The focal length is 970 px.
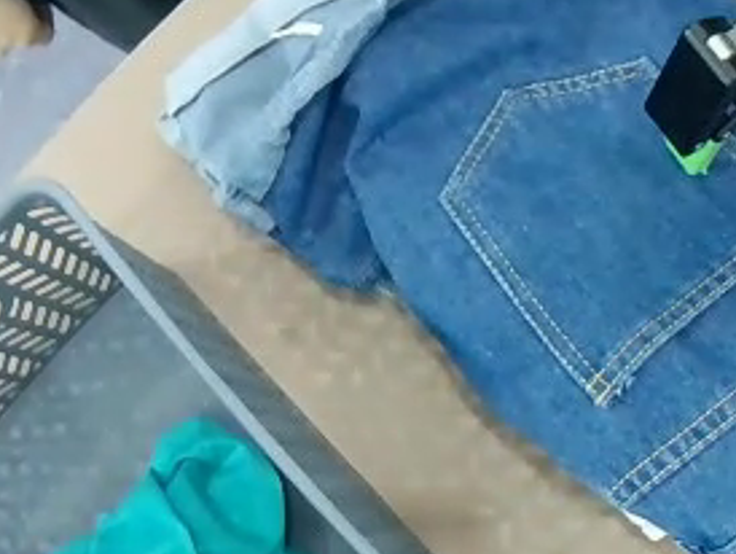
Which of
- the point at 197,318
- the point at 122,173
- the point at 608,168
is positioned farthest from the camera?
the point at 122,173

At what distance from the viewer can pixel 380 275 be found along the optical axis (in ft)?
1.496

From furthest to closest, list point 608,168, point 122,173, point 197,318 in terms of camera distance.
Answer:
point 122,173 > point 197,318 > point 608,168

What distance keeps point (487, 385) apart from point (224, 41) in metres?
0.225

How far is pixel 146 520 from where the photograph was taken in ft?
1.354

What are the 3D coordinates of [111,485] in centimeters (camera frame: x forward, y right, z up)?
(50.0, -13.9, -10.9)

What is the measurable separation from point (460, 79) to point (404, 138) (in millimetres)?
37

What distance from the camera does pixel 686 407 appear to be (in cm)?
36.6

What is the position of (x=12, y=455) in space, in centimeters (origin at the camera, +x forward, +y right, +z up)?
(51.5, -20.2, -9.6)

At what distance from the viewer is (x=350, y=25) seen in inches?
15.73

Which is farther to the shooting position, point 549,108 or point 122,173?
point 122,173

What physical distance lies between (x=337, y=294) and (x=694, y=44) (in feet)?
0.772

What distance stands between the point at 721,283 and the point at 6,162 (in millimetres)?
1430

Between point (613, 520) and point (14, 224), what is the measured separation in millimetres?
310

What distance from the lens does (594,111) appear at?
43.2cm

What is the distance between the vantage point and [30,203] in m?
0.406

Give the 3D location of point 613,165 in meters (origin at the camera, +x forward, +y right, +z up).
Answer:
(0.418, 0.108, 0.050)

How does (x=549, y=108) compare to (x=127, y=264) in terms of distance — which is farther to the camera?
(x=549, y=108)

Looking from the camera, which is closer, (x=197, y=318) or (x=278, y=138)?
(x=278, y=138)

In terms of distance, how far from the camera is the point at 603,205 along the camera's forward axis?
0.408 meters

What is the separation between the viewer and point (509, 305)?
397mm

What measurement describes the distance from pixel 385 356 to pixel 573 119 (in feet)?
0.491

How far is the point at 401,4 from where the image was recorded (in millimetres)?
421
